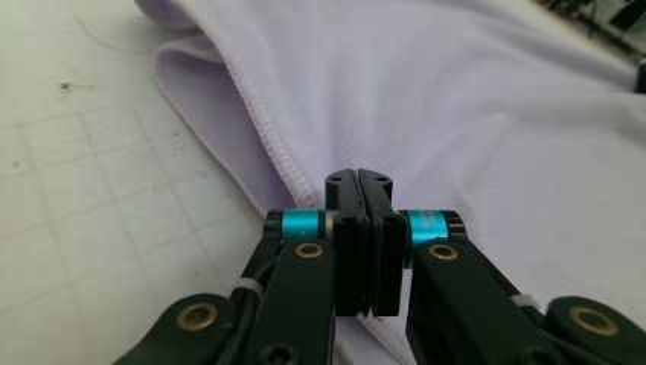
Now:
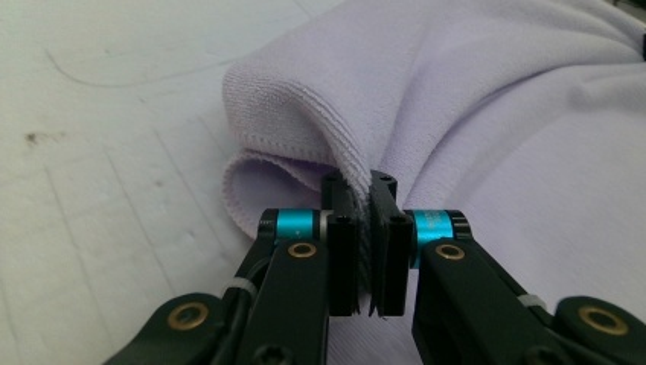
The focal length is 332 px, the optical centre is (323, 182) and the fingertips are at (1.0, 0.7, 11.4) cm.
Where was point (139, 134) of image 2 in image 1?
[159, 93]
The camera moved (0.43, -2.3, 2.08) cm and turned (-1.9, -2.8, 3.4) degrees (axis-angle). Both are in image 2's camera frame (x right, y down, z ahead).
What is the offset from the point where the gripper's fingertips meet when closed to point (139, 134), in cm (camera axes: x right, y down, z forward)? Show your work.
Match in image 1: (159, 93)
Lens distortion: small
With the camera's turn undone = (159, 93) rotated by (1.9, 2.8, -3.4) degrees = (172, 93)
Shift in y = 93 - 134 = -41 px
Pixels from centre = 93 - 182 = -89 px
Depth = (focal length * move down - pixels from centre * move ahead) / shift = (332 * (-2.3) - (-89) * 2.08) / (-41) = (-763.6 - (-185.12)) / (-41) = -578.48 / (-41) = 14.1 cm
Right of the camera = (x - centre x) * depth / focal length = (139 - 323) * 14.1 / 332 = -7.8 cm
Down from the camera = (y - centre y) * depth / focal length = (134 - 182) * 14.1 / 332 = -2.0 cm
From the fingertips = (right, down, depth) - fingertips = (-7.8, -2.0, 14.1) - (1.0, 0.7, 11.4) = (-8.8, -2.7, 2.7) cm
Between the fingers? no
